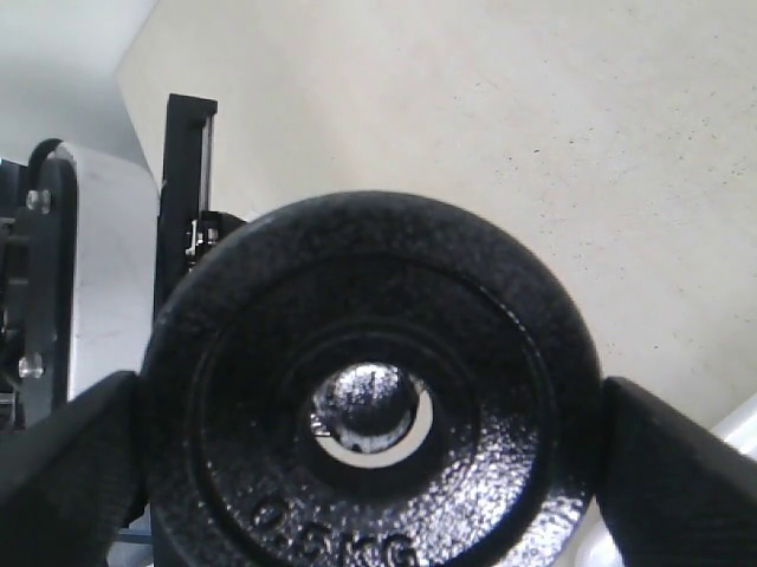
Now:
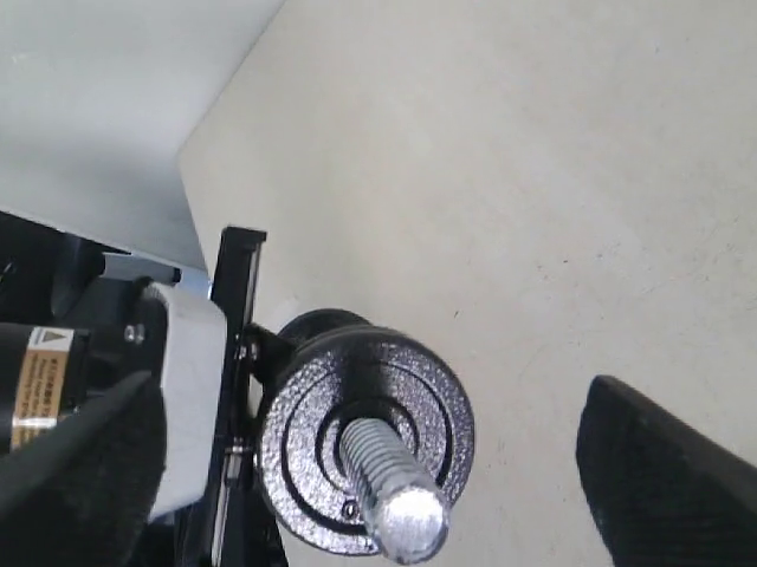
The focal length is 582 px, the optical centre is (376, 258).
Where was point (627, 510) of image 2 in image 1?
on the gripper
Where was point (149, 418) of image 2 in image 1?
on the gripper
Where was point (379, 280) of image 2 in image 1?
[342, 187]
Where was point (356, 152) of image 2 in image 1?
[312, 54]
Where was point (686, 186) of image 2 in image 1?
[661, 63]
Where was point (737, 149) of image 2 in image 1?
[713, 21]
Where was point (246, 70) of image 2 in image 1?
out of view
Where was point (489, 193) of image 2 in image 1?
[455, 86]
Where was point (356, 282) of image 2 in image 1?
[319, 191]
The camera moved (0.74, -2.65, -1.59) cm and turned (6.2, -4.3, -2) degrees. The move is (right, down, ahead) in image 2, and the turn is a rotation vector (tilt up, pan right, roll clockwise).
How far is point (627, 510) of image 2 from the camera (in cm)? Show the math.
Same point in image 1: it moves with the camera, so can't triangulate
Depth by eye ≈ 10.2 cm
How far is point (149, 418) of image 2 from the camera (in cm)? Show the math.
Same point in image 1: it moves with the camera, so can't triangulate
Depth by eye ≈ 11.6 cm
